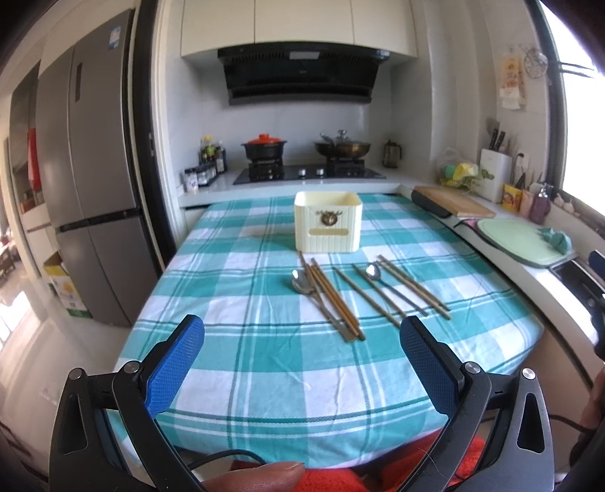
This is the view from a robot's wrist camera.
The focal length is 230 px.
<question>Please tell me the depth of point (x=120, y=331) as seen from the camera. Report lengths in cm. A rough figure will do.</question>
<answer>120 centimetres.</answer>
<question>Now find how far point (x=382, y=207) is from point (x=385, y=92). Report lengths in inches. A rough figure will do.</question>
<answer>It's about 40 inches.</answer>
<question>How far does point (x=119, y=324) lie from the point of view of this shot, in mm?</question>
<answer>It's 1204 millimetres away.</answer>
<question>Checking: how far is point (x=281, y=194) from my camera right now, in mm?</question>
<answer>Maybe 985 millimetres.</answer>
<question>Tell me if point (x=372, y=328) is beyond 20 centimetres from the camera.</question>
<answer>yes</answer>
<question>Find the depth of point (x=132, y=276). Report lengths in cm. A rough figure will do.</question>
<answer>The camera is 103 centimetres from point (x=132, y=276).</answer>
